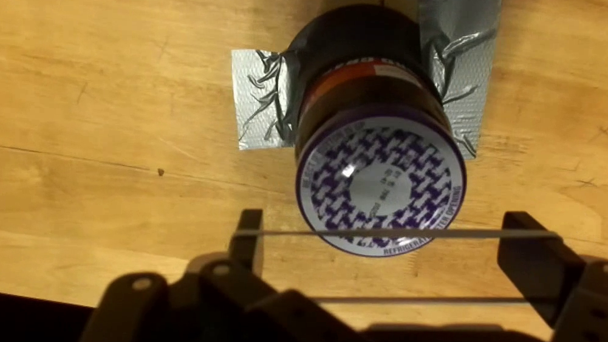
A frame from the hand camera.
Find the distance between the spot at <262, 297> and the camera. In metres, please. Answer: About 0.101 m.
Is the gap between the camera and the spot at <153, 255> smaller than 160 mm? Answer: no
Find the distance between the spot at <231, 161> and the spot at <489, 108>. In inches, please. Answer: Around 7.1 in, point to point.
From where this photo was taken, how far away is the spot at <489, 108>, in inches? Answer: It's about 11.6 in away.
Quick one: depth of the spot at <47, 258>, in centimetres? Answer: It's 37.2 cm away.
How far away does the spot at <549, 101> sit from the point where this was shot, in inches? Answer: That's 11.4 in.
